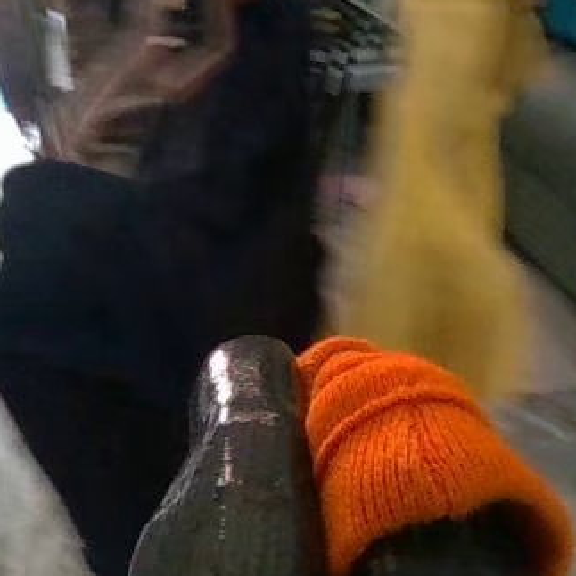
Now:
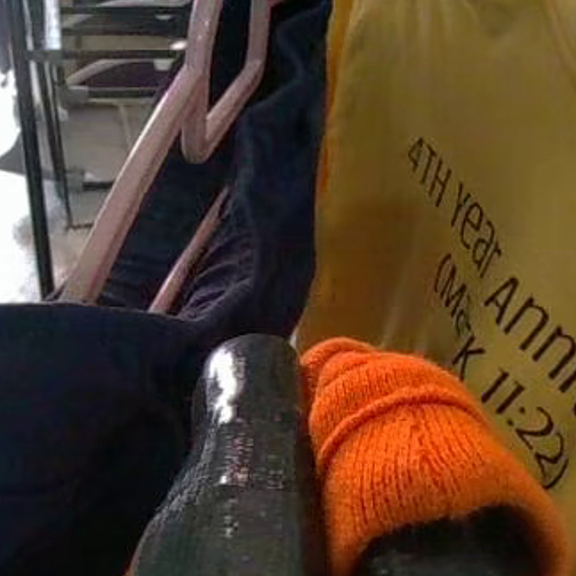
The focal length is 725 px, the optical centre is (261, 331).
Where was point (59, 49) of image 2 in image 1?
[70, 90]
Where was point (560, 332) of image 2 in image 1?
moved
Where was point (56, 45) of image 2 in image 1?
[66, 86]
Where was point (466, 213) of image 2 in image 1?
moved
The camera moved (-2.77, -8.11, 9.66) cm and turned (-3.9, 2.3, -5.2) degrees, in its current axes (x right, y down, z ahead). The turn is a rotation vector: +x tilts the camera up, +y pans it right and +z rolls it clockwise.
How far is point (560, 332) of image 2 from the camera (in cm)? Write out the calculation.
Same point in image 1: it moved, so can't triangulate
Depth by eye ≈ 26.0 cm
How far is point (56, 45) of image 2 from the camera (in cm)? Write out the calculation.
Same point in image 1: (66, 86)
Lens distortion: small
With the camera's turn undone = (66, 86) rotated by (3.9, -2.3, 5.2) degrees = (55, 8)
Shift in y = 8 − 45 = -37 px
Pixels from centre = 8 − 331 = -323 px
Depth = (focal length × move down − pixels from centre × move ahead) ÷ shift = (725 × (-8.11) − (-323) × 9.66) ÷ (-37) = (-5879.75 − (-3120.18)) ÷ (-37) = -2759.57 ÷ (-37) = 74.6 cm
